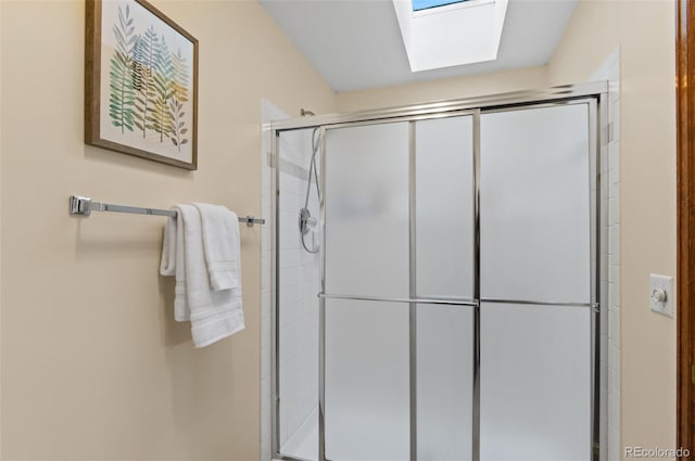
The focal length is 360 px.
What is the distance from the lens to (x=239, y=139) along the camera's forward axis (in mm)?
1697

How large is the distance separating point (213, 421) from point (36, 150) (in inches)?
47.6

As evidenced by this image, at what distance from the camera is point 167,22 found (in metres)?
1.26

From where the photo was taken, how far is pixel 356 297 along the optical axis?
1848 mm

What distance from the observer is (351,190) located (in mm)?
1863

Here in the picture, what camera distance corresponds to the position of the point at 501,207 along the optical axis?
1622 millimetres

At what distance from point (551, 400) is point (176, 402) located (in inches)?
60.7

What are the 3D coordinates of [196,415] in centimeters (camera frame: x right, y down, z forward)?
(-60, 74, 143)

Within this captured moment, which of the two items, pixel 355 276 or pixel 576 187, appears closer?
pixel 576 187

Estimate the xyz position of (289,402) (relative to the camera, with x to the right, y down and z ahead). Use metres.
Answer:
(-0.34, 1.01, 2.10)

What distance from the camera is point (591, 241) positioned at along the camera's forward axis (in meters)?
1.51

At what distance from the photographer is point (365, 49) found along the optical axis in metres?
2.33

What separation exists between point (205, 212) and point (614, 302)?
1614mm

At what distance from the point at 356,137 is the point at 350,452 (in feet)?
5.38

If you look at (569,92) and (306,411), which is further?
(306,411)

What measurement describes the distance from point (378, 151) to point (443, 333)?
0.94m

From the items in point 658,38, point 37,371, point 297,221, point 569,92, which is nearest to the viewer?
point 37,371

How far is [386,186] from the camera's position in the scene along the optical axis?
1796 mm

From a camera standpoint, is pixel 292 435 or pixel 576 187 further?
pixel 292 435

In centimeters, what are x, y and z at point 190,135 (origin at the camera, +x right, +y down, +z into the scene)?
(-60, -36, 137)

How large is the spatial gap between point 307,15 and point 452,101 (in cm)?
97

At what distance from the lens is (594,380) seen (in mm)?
1496

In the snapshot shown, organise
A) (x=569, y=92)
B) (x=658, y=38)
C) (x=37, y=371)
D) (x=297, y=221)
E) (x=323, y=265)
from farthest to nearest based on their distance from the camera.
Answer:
(x=297, y=221) → (x=323, y=265) → (x=569, y=92) → (x=658, y=38) → (x=37, y=371)
